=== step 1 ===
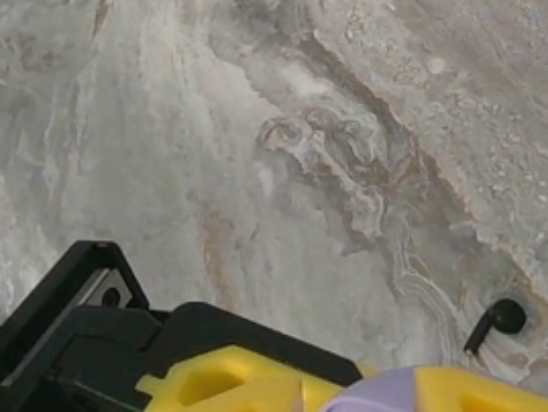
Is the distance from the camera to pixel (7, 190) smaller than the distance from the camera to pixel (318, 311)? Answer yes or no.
no
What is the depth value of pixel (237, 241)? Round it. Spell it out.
forty-five centimetres
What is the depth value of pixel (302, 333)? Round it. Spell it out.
forty-one centimetres
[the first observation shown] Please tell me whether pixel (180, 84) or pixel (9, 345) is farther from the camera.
pixel (180, 84)
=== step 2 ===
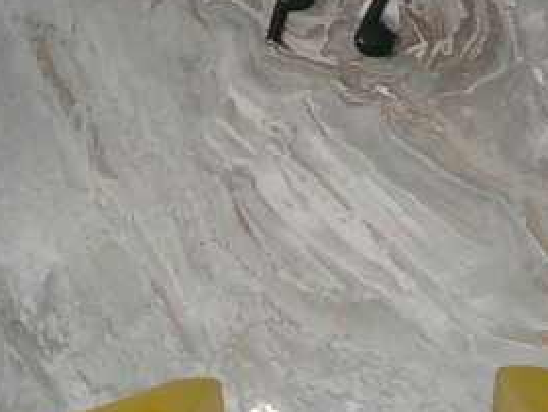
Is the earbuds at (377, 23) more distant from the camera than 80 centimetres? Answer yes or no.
no
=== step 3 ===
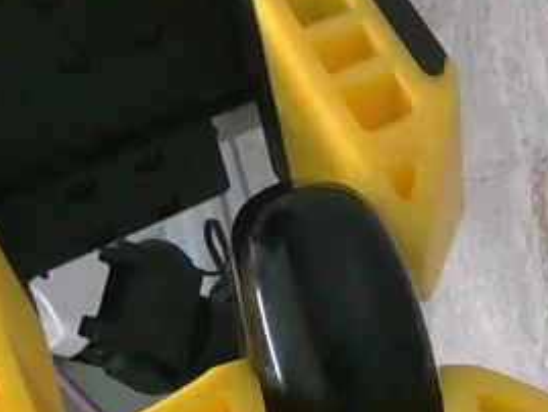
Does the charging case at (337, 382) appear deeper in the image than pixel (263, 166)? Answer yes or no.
no
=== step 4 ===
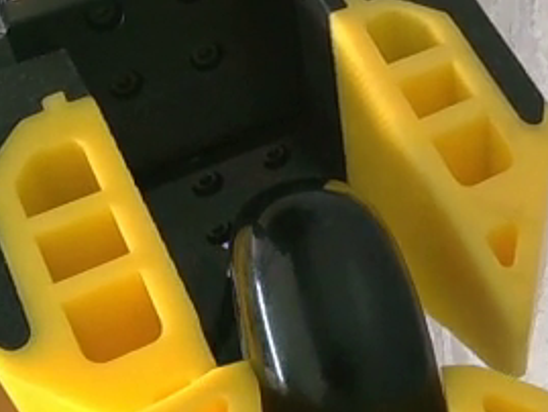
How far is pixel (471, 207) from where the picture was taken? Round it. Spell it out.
eleven centimetres
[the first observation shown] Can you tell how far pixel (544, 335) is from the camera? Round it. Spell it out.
thirty-six centimetres
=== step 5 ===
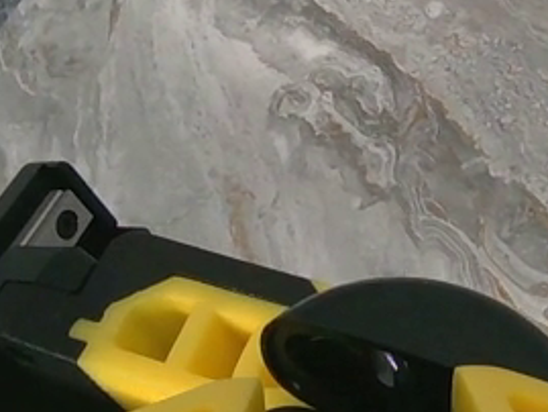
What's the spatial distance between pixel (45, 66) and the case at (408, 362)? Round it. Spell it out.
fifty-six centimetres
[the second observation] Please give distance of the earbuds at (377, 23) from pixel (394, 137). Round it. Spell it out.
five centimetres
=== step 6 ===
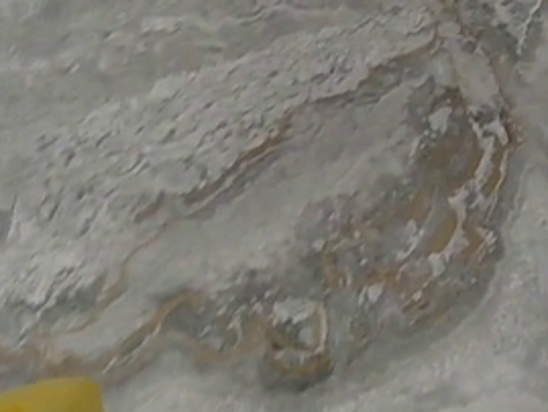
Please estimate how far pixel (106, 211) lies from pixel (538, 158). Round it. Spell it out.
thirteen centimetres
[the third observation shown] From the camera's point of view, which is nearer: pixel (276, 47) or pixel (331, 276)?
pixel (331, 276)
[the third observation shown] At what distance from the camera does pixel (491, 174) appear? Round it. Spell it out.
forty-nine centimetres
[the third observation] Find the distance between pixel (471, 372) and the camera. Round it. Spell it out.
nine centimetres
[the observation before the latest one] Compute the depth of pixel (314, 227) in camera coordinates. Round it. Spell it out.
forty-three centimetres
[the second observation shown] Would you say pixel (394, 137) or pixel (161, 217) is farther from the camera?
pixel (161, 217)
